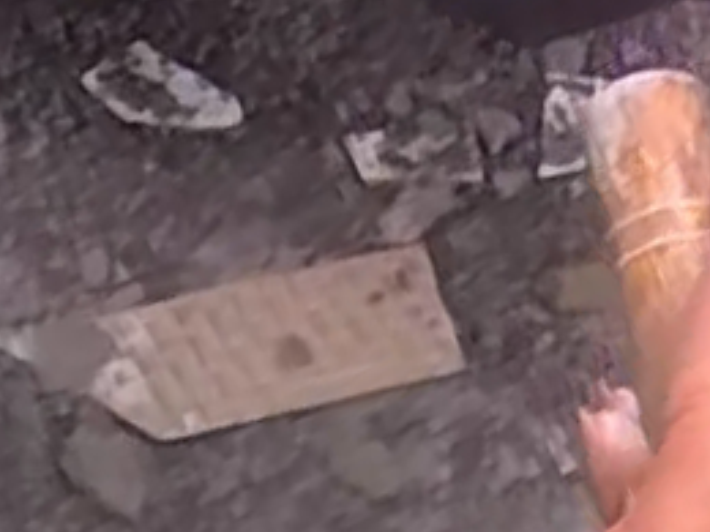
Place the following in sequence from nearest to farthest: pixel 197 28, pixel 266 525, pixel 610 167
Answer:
pixel 610 167, pixel 266 525, pixel 197 28

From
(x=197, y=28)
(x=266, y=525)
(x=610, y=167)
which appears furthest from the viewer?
(x=197, y=28)

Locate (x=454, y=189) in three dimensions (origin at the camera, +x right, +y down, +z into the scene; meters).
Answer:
(0.041, -0.032, 0.673)

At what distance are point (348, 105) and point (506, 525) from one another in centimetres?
19.5

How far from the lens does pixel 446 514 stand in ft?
2.044

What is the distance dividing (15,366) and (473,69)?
0.748 feet

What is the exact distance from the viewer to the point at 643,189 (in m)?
0.341

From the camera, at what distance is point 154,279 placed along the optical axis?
0.661 meters

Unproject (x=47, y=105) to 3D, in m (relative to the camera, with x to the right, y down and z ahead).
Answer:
(-0.128, -0.067, 0.688)

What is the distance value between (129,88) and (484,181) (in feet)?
0.506

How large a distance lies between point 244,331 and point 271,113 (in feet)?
0.336

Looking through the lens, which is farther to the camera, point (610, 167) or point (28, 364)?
point (28, 364)

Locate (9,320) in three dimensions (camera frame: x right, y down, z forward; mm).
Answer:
(-137, 22, 654)

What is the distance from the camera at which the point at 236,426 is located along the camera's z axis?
0.636 meters

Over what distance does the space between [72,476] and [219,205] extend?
12.9 centimetres

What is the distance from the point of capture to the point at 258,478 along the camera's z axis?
25.13 inches

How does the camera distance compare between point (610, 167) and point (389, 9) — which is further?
point (389, 9)

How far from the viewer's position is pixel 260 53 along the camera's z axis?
0.703 metres

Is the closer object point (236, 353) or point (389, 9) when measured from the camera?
point (236, 353)

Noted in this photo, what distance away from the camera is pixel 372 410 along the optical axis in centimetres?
64.1

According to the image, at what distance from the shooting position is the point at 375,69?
0.703 metres

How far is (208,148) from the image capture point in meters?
0.691

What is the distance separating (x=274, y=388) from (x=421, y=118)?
5.32 inches
